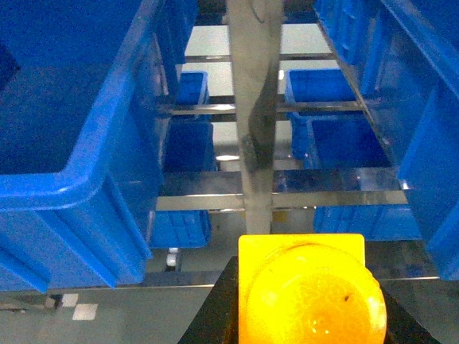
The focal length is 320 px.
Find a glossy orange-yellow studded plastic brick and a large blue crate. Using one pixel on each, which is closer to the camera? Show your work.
Glossy orange-yellow studded plastic brick: pixel (313, 315), depth: about 6.5 cm
Large blue crate: pixel (384, 222), depth: about 74.6 cm
Depths: 6.5 < 74.6
Closer to the camera: glossy orange-yellow studded plastic brick
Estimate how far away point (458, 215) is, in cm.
27.3
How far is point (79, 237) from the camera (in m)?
0.234
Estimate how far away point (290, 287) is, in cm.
6.7
